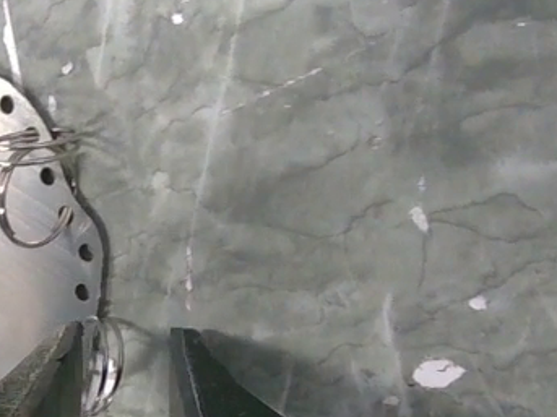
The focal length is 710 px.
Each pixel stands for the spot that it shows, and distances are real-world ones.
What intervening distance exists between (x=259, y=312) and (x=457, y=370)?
3.8 centimetres

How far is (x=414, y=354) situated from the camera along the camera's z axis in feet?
0.435

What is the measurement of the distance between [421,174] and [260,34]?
0.038 m

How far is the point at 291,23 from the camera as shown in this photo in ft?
0.424

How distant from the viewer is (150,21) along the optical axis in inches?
5.49

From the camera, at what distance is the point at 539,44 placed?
0.116 metres

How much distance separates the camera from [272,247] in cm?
13.9

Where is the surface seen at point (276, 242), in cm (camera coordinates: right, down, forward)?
(-0.1, 0.7, 13.9)

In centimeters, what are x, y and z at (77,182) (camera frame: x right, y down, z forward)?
(-4.5, -0.6, 15.4)

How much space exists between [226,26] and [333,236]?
44 millimetres

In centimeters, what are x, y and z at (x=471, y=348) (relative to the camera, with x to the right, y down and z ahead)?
(3.3, 2.4, 12.9)

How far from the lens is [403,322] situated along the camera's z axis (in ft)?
0.434

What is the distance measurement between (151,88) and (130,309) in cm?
4.9

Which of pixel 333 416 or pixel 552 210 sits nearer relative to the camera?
pixel 552 210

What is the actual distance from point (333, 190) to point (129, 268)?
0.050 metres

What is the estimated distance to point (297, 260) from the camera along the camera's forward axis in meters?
0.138

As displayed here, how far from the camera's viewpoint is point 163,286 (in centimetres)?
15.1

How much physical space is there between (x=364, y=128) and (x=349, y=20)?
1.9cm

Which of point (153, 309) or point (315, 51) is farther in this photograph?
point (153, 309)

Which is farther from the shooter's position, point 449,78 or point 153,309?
point 153,309

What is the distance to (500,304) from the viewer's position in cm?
12.5
